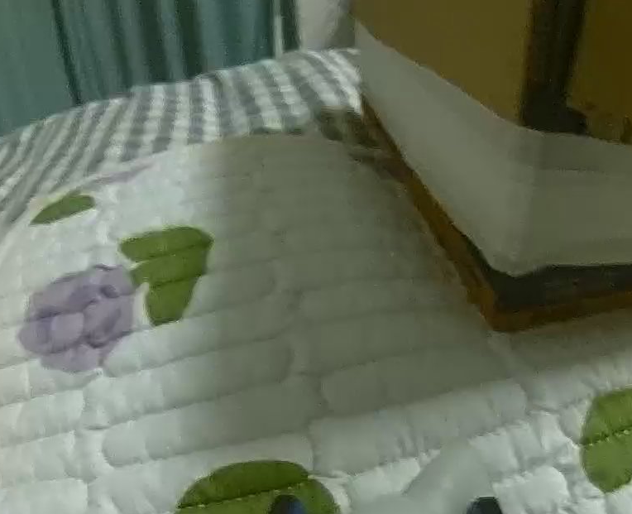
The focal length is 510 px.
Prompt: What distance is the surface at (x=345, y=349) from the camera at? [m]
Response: 0.142

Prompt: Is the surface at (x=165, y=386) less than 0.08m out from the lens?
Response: no

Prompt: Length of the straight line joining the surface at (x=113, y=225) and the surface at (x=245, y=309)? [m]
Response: 0.072

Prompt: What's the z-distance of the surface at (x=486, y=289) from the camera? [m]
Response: 0.146

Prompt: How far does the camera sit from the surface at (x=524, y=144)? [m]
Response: 0.111

